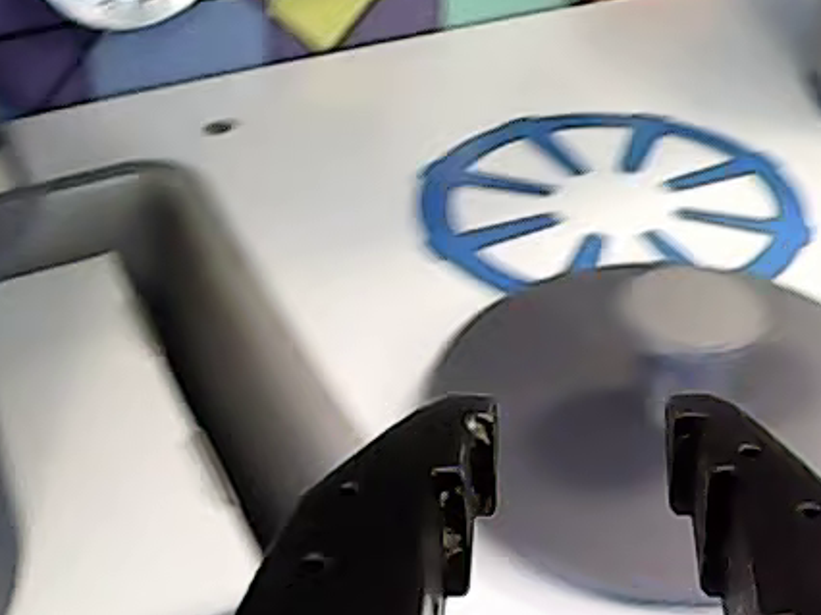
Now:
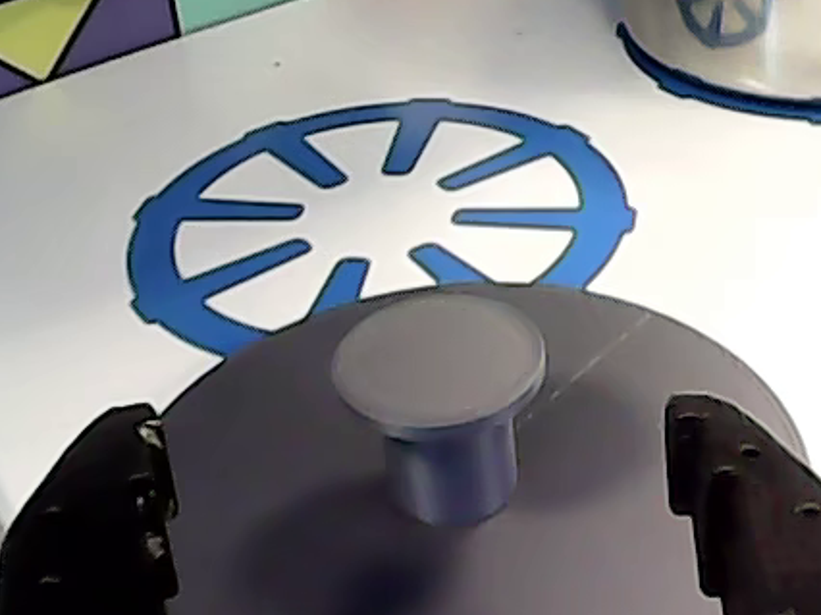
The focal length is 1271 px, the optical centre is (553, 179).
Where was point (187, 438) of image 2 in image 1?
[483, 344]
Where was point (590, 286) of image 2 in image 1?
[776, 280]
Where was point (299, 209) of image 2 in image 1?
[552, 189]
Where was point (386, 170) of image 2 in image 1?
[621, 168]
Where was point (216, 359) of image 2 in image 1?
[502, 294]
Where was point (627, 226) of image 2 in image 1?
[808, 239]
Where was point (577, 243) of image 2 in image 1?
[774, 246]
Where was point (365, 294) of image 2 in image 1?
[601, 263]
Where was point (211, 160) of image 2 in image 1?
[480, 139]
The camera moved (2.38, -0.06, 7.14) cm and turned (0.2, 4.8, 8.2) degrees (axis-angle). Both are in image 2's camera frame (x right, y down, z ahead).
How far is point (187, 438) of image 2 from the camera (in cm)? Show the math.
In image 1: (483, 344)
Lens distortion: small
With the camera's turn undone = (483, 344) rotated by (-0.2, -4.8, -8.2) degrees = (401, 366)
Shift in x = 401 − 187 = 214 px
Pixels from centre = 401 − 553 = -152 px
Depth = (focal length × move right − pixels from centre × move ahead) ÷ shift = (1271 × 2.38 − (-152) × 7.14) ÷ 214 = (3024.98 − (-1085.28)) ÷ 214 = 4110.26 ÷ 214 = 19.2 cm
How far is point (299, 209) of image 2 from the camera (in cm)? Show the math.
In image 1: (552, 189)
Lens distortion: small
With the camera's turn undone = (552, 189) rotated by (-0.2, -4.8, -8.2) degrees = (447, 201)
Shift in x = 447 − 299 = 148 px
Pixels from centre = 447 − 553 = -106 px
Depth = (focal length × move right − pixels from centre × move ahead) ÷ shift = (1271 × 2.38 − (-106) × 7.14) ÷ 148 = (3024.98 − (-756.84)) ÷ 148 = 3781.82 ÷ 148 = 25.6 cm
